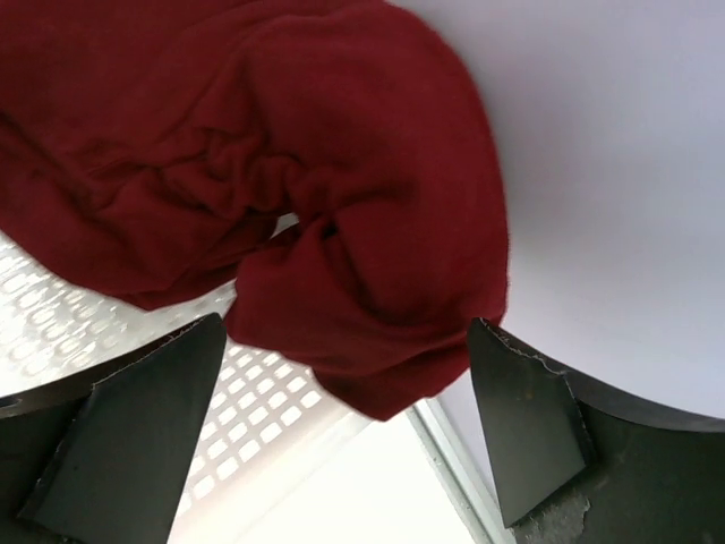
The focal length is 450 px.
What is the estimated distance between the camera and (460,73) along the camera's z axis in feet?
0.570

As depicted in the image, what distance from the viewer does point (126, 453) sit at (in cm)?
8.9

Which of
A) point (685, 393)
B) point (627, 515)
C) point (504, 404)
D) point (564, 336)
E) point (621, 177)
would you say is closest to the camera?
point (627, 515)

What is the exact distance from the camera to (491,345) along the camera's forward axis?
126mm

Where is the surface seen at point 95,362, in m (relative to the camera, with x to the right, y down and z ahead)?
(-0.138, 0.043, 0.226)

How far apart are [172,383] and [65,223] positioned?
13.7 cm

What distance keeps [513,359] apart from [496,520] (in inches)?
12.65

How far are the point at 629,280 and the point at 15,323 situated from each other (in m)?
0.273

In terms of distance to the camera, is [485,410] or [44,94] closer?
[485,410]

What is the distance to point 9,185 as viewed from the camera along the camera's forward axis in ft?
0.670

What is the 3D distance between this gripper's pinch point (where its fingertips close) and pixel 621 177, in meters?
0.107

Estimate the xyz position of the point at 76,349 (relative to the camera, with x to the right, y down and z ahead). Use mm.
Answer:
(-145, 36, 222)

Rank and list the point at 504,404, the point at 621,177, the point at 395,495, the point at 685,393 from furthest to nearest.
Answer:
1. the point at 395,495
2. the point at 685,393
3. the point at 621,177
4. the point at 504,404

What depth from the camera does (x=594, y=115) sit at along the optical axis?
5.69 inches

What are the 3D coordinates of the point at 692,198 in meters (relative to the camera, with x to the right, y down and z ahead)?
(0.103, -0.025, 0.136)

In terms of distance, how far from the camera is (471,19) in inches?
6.29

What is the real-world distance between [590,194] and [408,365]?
95 mm

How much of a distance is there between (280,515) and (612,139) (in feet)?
0.887

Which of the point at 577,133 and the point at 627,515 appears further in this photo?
the point at 577,133

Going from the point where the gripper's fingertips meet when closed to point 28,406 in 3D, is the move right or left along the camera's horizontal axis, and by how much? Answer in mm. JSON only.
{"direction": "left", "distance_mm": 49}

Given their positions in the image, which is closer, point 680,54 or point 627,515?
point 627,515

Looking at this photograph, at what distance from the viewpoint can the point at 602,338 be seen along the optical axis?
19.9 centimetres

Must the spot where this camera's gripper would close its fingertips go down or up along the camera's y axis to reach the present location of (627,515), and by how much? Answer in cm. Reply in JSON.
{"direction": "down", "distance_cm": 1.8}

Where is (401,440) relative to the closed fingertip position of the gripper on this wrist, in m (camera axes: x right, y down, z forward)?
(0.034, 0.098, 0.165)

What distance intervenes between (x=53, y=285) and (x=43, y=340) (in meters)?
0.028

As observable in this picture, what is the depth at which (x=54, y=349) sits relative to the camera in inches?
8.57

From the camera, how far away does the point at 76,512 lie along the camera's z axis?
0.244 feet
